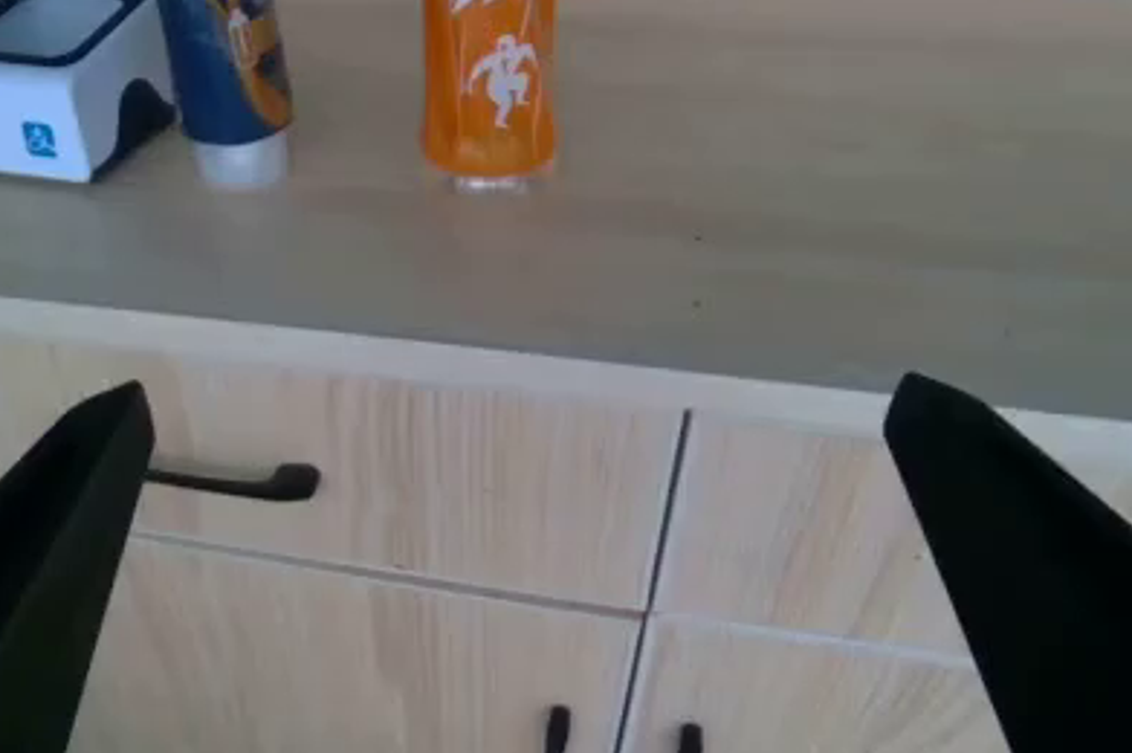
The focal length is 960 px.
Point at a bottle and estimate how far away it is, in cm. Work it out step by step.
Location: (513, 131)
Opposite edges: (427, 59), (548, 59)
Size in pixels = 548 - 427 = 121 px
Real size ≈ 5.4 cm
Distance = focal length × real size / size in pixels = 960 × 5.4 / 121 = 42.8 cm
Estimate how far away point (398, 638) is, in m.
0.549
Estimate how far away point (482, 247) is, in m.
0.450
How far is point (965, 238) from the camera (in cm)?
45.7
